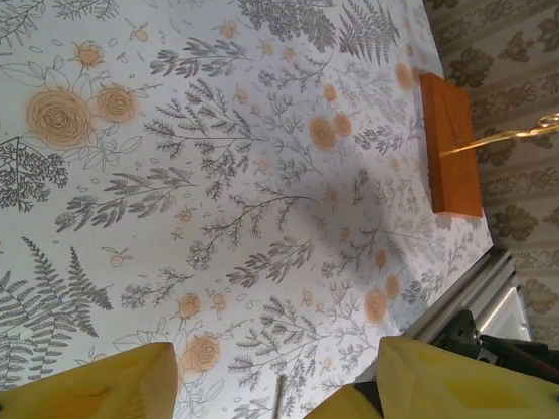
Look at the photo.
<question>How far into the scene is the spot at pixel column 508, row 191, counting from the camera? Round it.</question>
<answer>69 cm</answer>
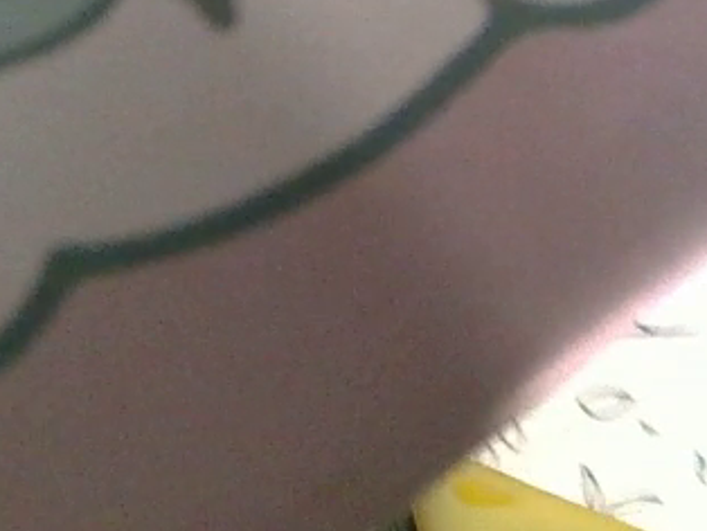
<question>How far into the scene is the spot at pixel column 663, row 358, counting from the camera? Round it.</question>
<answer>11 cm</answer>
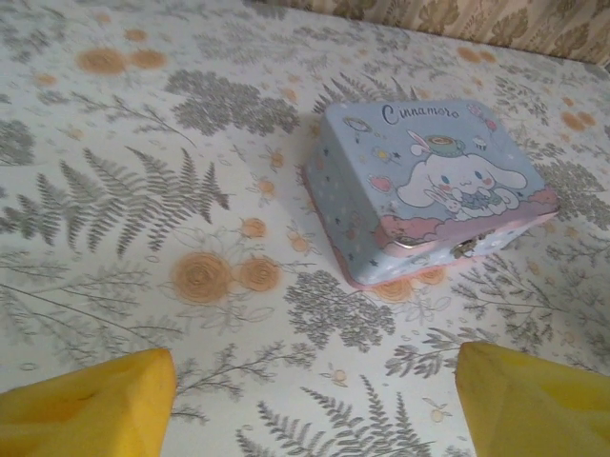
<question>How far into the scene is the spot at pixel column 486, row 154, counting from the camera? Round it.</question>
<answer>30 cm</answer>
